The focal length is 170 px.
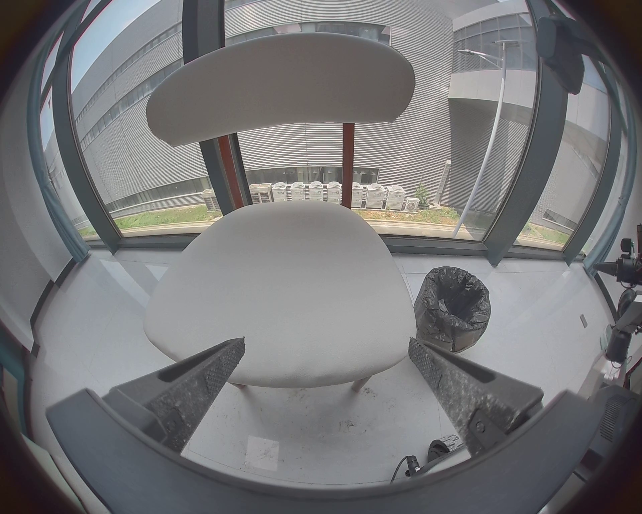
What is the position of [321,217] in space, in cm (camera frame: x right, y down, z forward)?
(0.3, -7.9, 33.9)

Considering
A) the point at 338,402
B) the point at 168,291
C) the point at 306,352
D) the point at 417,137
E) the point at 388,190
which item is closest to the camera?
the point at 306,352

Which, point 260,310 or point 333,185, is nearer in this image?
point 260,310

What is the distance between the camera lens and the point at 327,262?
0.258 m

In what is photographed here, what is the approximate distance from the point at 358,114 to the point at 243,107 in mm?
191

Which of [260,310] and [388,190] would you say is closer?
[260,310]

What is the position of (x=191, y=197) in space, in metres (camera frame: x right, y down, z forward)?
(-0.722, -0.334, 0.813)

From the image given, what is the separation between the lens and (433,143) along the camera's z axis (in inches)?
22.22

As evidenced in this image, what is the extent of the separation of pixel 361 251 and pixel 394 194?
623 millimetres

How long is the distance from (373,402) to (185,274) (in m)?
0.609

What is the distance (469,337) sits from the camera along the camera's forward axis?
0.342 meters

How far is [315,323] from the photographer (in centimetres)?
19.8

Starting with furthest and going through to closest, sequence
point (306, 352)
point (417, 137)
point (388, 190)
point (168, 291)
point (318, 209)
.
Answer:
point (388, 190) → point (417, 137) → point (318, 209) → point (168, 291) → point (306, 352)

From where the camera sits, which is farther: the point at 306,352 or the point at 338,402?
the point at 338,402

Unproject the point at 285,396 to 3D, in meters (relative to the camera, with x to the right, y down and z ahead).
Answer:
(-0.109, 0.444, 0.459)

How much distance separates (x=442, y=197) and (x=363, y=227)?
704 millimetres

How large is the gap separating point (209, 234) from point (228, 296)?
0.168 m

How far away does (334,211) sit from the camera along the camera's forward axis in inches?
14.12

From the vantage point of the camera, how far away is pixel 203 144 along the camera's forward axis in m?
0.487

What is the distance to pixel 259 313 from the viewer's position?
207 mm

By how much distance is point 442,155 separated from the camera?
23.34 inches

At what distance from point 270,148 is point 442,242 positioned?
101.9cm

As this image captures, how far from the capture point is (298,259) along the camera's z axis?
0.858 ft
